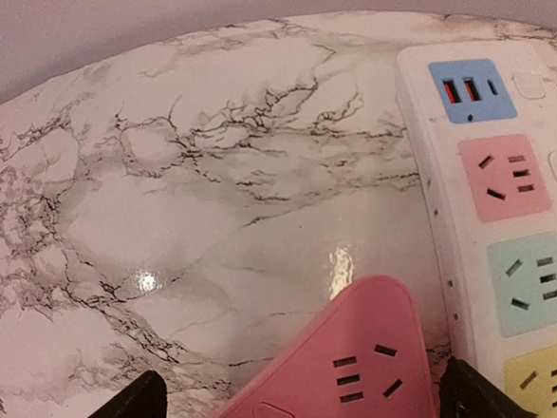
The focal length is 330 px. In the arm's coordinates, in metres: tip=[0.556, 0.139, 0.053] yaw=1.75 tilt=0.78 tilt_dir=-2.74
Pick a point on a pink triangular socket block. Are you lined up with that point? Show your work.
Pink triangular socket block: pixel (350, 379)
Where the gripper would land if lowered straight down: (303, 389)
Gap right in the image ≈ 0.016 m
Gap up in the image ≈ 0.002 m
Image right, in the arm's axes = (cos(yaw), sin(yaw)) = (cos(1.75), sin(1.75)) = (-0.178, 0.984)
Image up, in the arm's axes = (-sin(yaw), cos(yaw)) = (-0.984, -0.178)
Move = gap right · image right + gap up · image up = 0.016 · (-0.178, 0.984) + 0.002 · (-0.984, -0.178) = (-0.005, 0.015) m
Goal = tip + move = (0.556, 0.139) + (-0.005, 0.015) = (0.551, 0.154) m
Length of the move = √((-0.005)² + 0.015²) = 0.016 m
Lined up (within 0.02 m)? 0.016 < 0.02, so yes
